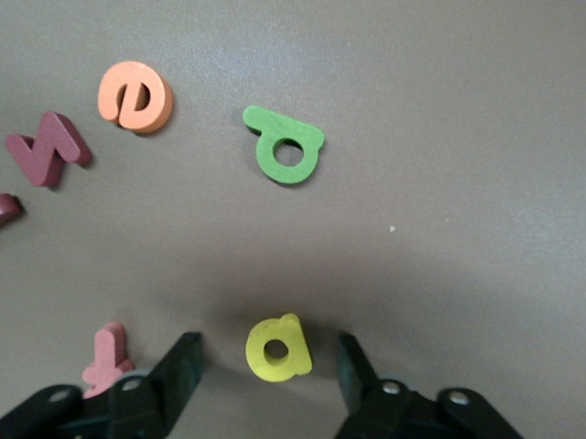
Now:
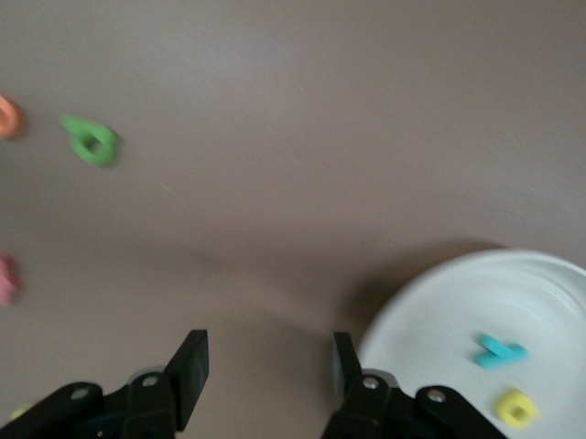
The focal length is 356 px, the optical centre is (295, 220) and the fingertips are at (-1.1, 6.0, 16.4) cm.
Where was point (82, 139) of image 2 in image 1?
[272, 142]
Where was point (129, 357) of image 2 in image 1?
out of view
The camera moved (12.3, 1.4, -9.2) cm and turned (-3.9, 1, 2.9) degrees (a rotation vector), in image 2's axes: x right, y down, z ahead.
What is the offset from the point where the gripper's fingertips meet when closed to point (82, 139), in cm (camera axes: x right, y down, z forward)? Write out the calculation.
In image 1: (272, 142)
Lens distortion: small
Corrected for the turn = (272, 142) rotated by (3.9, -1, -2.9) degrees = (261, 118)
Parallax in x = 261 − 82 = 179 px
Pixels from centre = 261 − 295 = -34 px
Depth = (focal length × move right − pixels from centre × move ahead) / parallax = (356 × 12.3 − (-34) × (-9.2)) / 179 = (4378.8 − 312.8) / 179 = 4066 / 179 = 22.7 cm
Right of the camera ≈ -13.8 cm
Down from the camera ≈ -5.3 cm
From the fingertips = (right, down, depth) − fingertips = (-13.8, -5.3, 22.7) − (-1.1, 6.0, 16.4) = (-12.7, -11.3, 6.3) cm
Is that point where the fingertips would close? no
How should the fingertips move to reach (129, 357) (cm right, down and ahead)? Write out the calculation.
In image 1: out of view, so can't triangulate
Estimated depth ≈ 25.8 cm
Right of the camera ≈ -12.2 cm
Down from the camera ≈ 10.0 cm
From the fingertips = (right, down, depth) − fingertips = (-12.2, 10.0, 25.8) − (-1.1, 6.0, 16.4) = (-11.1, 4.0, 9.4) cm
Is that point where the fingertips would close? no
